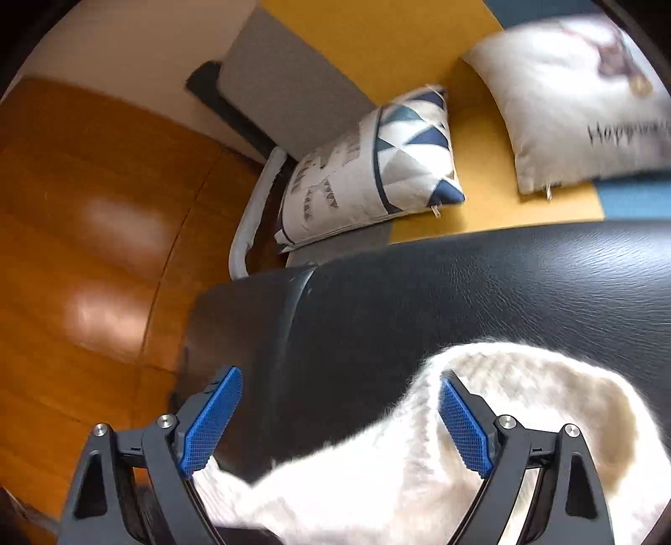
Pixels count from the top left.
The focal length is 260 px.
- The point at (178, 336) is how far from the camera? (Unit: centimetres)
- Its depth is about 104.1 centimetres.
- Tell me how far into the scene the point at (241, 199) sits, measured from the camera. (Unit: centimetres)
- The depth is 126.0 centimetres.
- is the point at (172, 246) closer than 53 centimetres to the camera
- no
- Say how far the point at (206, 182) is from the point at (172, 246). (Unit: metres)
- Close to 0.378 metres.
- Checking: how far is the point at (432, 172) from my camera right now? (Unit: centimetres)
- That's 36.1 centimetres.
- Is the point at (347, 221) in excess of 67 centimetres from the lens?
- no
